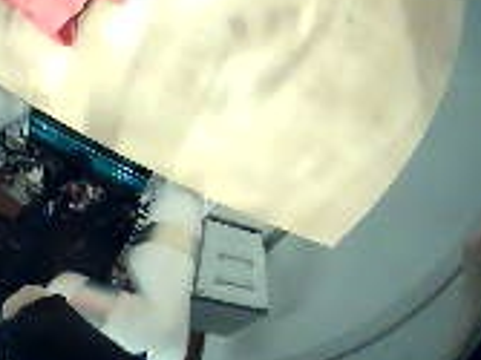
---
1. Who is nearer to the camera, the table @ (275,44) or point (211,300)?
the table @ (275,44)
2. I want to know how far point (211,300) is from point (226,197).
~82.9 cm
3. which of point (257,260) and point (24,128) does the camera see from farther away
point (257,260)
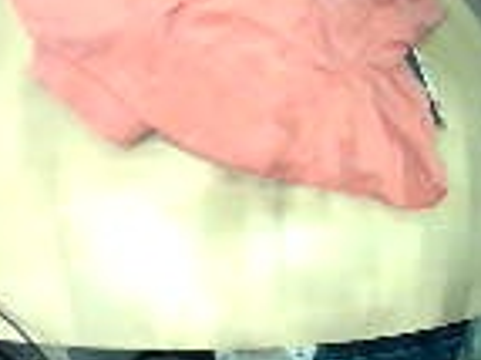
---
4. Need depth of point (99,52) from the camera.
~23.8 cm
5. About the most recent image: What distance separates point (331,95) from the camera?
~27.2 cm
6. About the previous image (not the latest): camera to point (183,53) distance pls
~25.0 cm
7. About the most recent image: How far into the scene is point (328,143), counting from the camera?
~25.8 cm
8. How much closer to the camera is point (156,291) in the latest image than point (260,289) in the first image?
91.7 cm
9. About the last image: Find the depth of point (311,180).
~25.3 cm
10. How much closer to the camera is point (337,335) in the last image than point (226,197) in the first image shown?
13.7 cm
